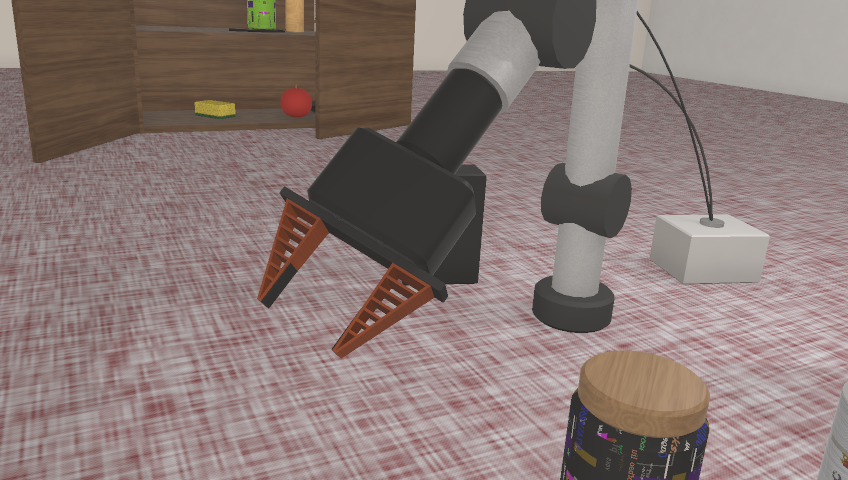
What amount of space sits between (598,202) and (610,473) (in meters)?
0.38

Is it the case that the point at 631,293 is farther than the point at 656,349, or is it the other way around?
the point at 631,293

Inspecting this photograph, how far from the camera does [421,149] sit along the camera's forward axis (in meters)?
0.44

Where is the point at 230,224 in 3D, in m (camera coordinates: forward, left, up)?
(1.016, 0.283, 0.023)

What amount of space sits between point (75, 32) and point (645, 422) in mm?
1379

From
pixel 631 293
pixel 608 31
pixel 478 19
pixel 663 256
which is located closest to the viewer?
pixel 478 19

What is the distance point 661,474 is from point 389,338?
0.39 m

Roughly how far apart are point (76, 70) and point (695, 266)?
1.20m

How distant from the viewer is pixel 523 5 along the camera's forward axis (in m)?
0.47

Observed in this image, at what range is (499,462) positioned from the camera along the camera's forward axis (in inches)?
20.42

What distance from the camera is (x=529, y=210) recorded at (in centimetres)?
116.5

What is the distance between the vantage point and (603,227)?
0.69 m

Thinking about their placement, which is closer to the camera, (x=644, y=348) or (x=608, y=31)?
(x=608, y=31)

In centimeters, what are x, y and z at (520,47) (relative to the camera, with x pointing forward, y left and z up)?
(46.4, -6.5, 12.9)

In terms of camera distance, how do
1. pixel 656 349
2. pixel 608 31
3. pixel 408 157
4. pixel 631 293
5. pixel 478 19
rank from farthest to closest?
pixel 631 293
pixel 656 349
pixel 608 31
pixel 478 19
pixel 408 157

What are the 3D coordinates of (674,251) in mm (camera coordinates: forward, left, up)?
(896, -323, -15)

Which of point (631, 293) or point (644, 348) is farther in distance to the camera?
point (631, 293)

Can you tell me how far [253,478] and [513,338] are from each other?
0.32 meters

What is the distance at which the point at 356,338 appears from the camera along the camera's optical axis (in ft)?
1.35

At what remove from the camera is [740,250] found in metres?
0.88

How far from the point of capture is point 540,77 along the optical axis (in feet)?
11.13

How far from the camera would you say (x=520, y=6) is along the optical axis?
466 mm

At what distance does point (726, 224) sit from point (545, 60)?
0.54m
